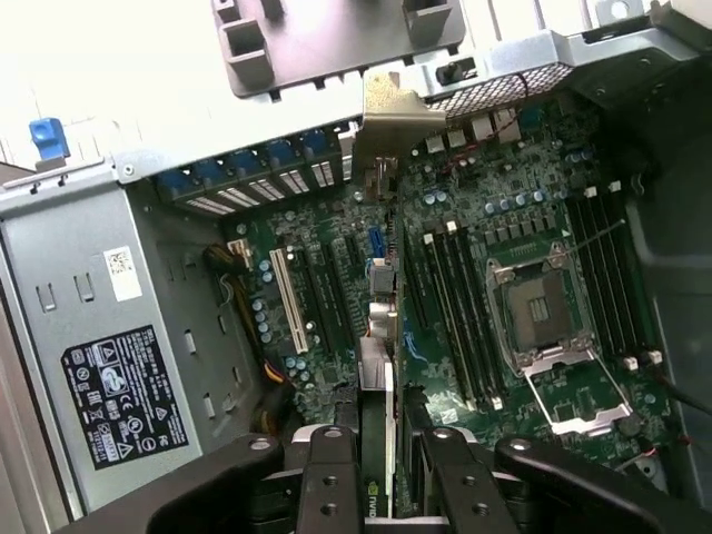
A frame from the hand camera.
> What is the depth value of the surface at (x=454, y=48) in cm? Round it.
38
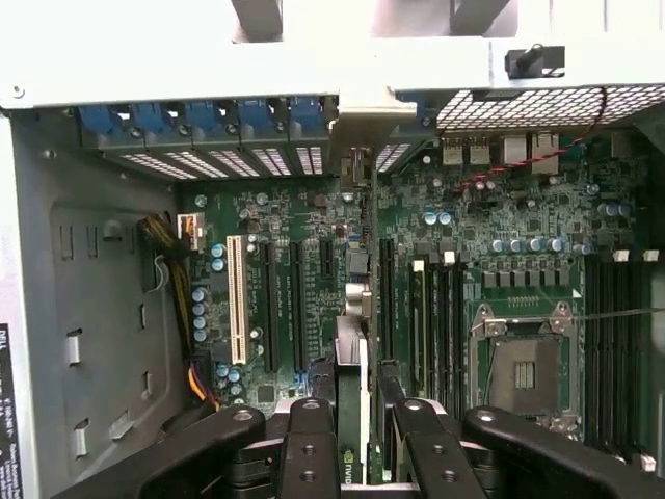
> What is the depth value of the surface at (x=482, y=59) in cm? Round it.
13
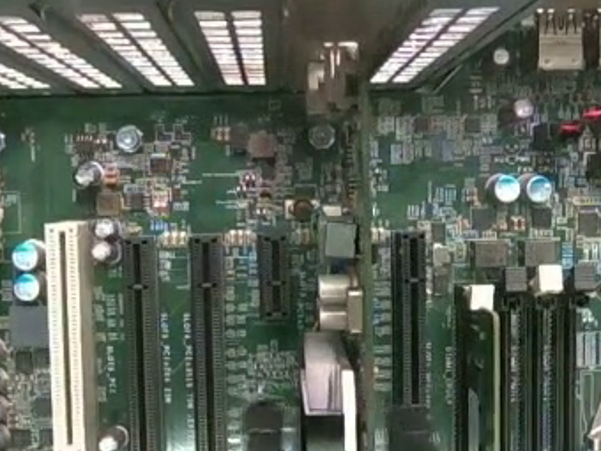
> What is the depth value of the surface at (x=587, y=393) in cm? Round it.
22
